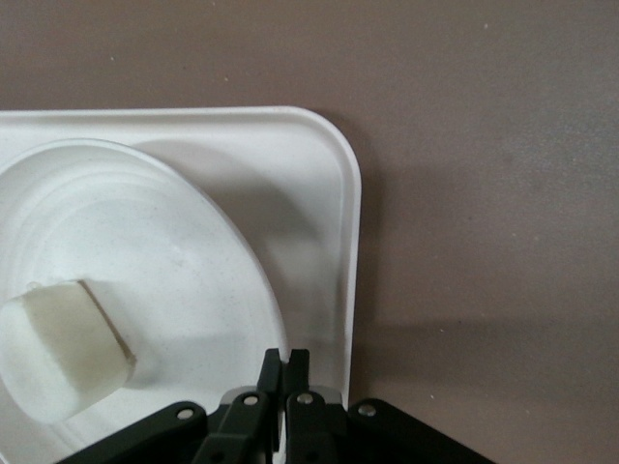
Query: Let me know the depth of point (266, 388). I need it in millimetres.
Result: 127 millimetres
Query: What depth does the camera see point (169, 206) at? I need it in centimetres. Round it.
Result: 17 centimetres
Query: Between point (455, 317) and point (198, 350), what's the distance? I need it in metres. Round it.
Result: 0.12 metres
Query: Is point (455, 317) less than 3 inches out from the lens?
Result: No
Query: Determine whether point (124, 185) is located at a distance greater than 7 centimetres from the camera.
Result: Yes
